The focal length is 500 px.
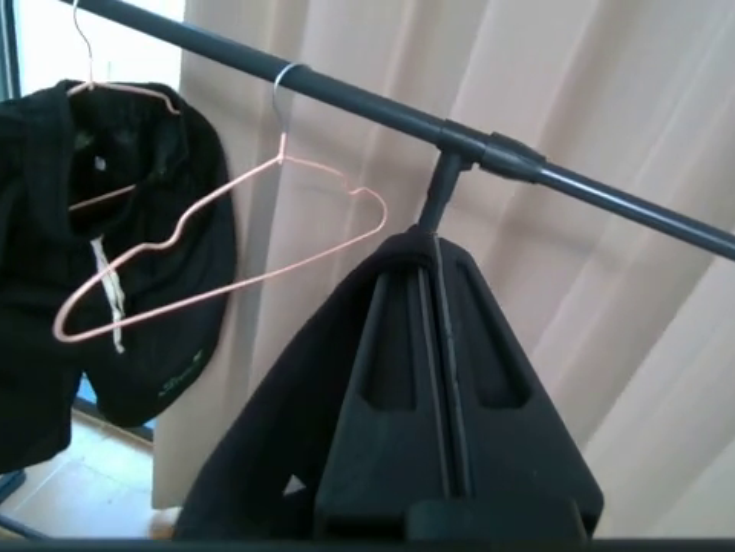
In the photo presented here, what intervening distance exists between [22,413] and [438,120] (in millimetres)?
607

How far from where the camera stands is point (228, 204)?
806 mm

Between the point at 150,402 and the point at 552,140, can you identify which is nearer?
the point at 552,140

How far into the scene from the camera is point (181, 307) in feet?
2.488

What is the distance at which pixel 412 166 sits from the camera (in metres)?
0.693

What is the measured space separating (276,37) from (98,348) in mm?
493

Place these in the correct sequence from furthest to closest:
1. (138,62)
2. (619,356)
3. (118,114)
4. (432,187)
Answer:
(138,62), (619,356), (118,114), (432,187)

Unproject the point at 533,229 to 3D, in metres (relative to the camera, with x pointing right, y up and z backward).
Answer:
(0.238, 0.067, -0.700)

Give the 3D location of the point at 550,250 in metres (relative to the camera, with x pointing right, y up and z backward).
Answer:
(0.262, 0.036, -0.697)

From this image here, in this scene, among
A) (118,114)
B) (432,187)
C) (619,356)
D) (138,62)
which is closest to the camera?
(432,187)

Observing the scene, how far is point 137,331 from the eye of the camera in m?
0.701

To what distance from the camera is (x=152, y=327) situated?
72.5cm

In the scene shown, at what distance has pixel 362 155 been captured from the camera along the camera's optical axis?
724 millimetres

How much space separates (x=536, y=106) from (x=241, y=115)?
17.19 inches

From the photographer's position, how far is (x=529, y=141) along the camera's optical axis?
665mm

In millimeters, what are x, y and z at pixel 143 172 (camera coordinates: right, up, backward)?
(-292, 135, -660)

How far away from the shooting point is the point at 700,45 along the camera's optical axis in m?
0.539

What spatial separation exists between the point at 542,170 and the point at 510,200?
28.3 centimetres

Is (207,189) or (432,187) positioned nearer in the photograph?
(432,187)

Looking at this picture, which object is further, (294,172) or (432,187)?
(294,172)

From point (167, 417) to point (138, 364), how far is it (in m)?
0.404

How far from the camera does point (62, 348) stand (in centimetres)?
61.9

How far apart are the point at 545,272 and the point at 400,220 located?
226mm
